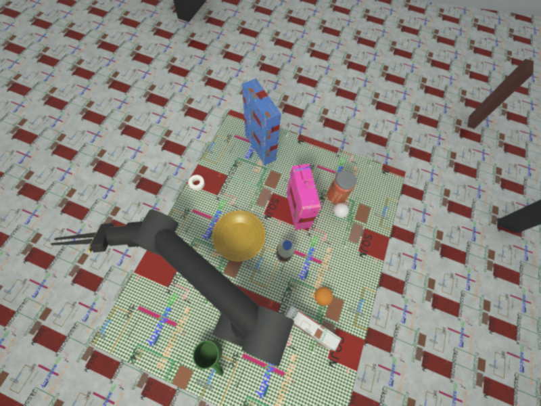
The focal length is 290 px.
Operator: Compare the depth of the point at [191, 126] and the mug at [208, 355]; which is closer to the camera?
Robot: the mug at [208, 355]
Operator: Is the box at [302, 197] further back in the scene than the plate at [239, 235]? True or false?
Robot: false
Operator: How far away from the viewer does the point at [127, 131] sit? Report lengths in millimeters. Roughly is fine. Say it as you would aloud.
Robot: two thousand three hundred seventy-five millimetres
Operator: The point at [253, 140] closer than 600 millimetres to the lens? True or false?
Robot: false
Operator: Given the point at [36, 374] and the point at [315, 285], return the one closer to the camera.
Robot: the point at [315, 285]
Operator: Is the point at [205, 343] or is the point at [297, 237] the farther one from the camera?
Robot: the point at [297, 237]
